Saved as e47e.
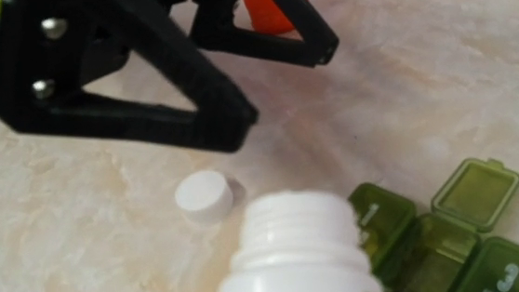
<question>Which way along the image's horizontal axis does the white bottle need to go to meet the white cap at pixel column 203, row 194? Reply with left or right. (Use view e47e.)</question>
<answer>Left</answer>
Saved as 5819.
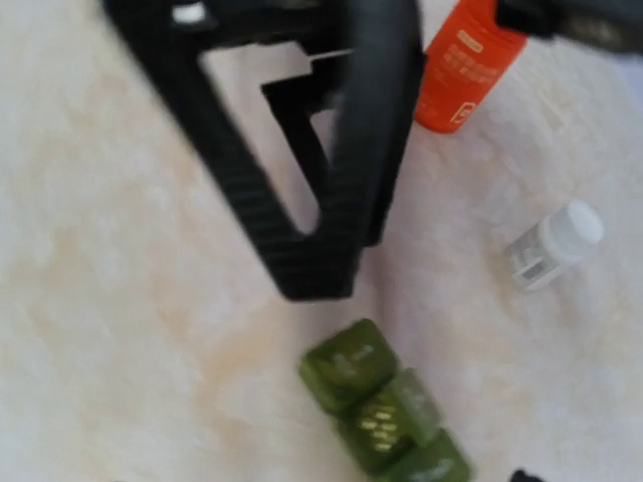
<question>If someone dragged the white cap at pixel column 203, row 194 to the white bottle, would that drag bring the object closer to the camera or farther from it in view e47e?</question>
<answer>Closer</answer>
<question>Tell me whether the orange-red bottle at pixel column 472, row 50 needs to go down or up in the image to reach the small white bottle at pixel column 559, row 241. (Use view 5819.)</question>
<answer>Down</answer>
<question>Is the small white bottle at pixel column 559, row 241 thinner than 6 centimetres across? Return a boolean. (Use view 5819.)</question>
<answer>True</answer>
